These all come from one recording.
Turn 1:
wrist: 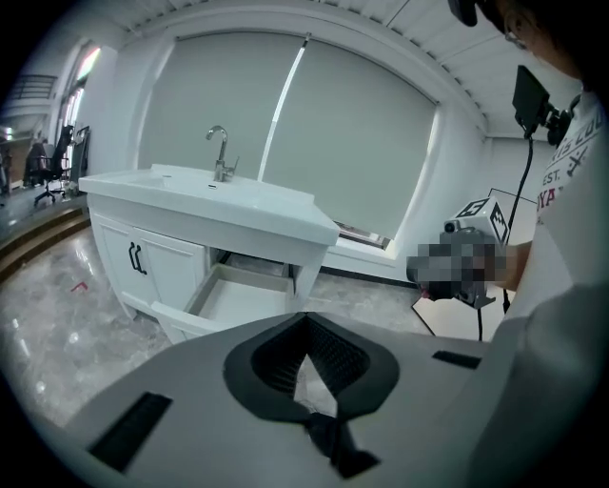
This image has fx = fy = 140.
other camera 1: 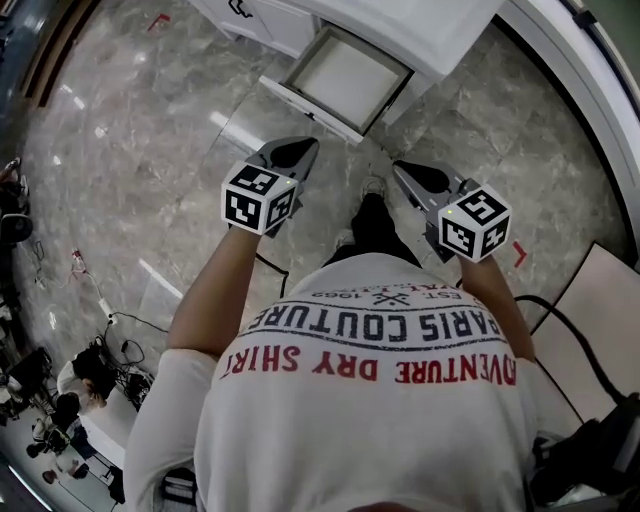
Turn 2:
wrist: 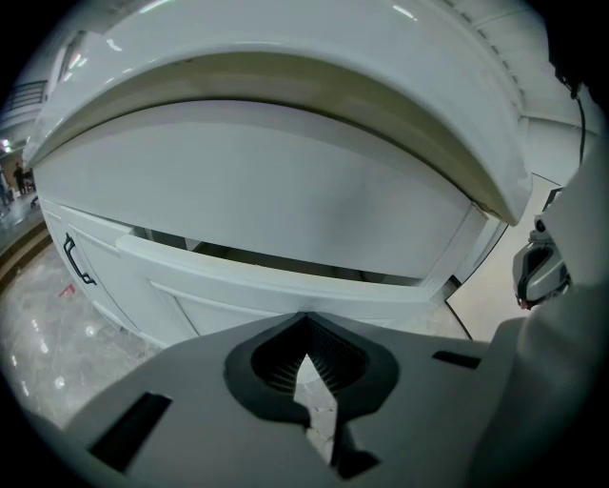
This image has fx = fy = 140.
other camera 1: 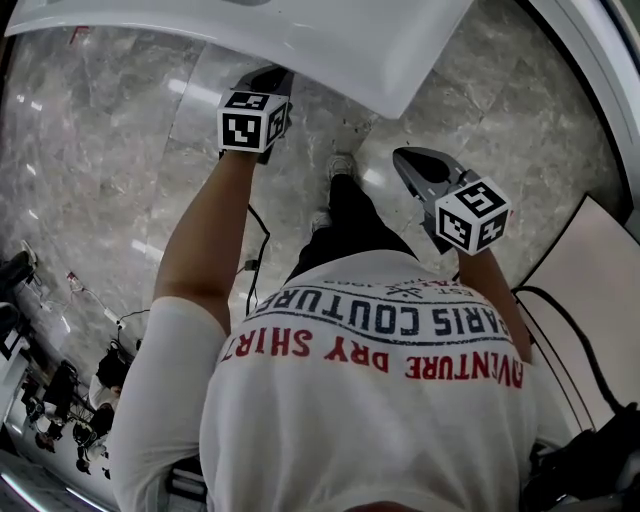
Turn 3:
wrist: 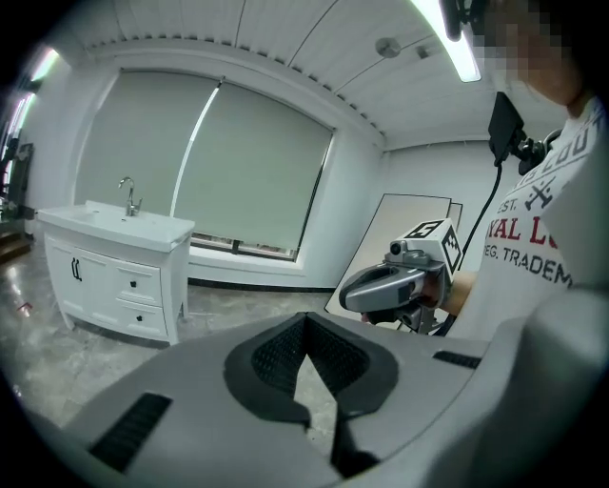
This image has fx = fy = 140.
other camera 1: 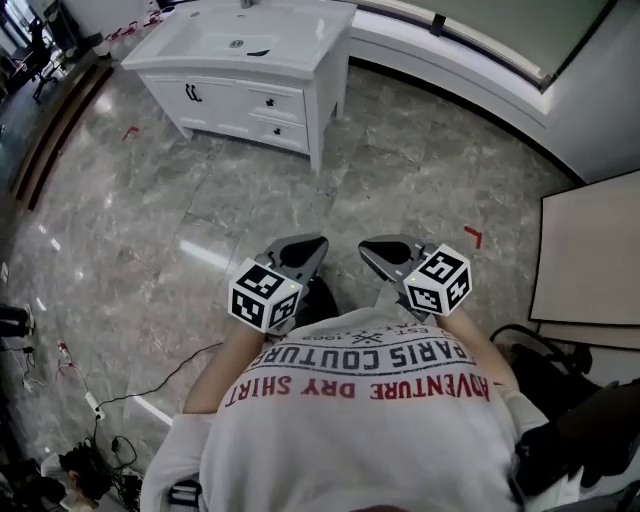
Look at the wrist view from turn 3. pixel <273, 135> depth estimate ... 5 feet.
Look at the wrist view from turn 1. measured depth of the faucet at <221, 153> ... 2 feet.
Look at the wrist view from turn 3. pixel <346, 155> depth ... 6 feet.
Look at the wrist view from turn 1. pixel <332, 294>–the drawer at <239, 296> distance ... 4 feet.
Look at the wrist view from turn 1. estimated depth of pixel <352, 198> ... 5 feet.
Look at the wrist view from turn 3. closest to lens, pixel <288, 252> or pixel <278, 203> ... Pixel <278, 203>.
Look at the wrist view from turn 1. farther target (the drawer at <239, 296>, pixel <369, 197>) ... Pixel <369, 197>.
